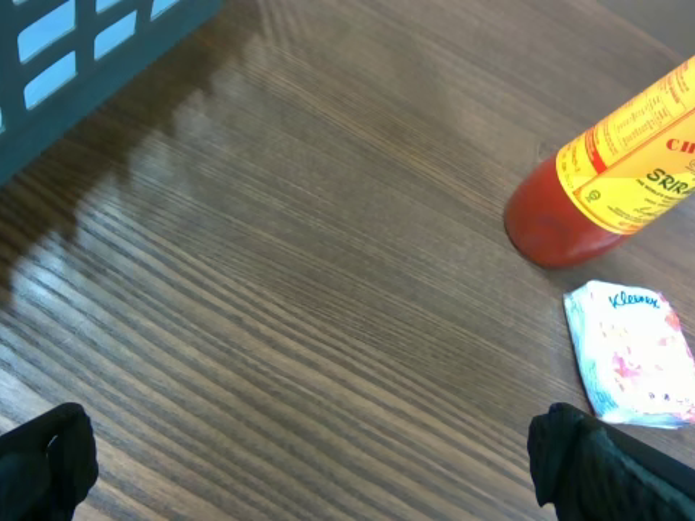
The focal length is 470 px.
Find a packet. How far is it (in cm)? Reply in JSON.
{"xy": [642, 378], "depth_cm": 23.4}
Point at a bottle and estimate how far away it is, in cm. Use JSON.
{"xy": [687, 129], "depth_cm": 19.7}
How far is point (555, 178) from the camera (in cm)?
24.8
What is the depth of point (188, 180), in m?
0.231
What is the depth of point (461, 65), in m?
0.359
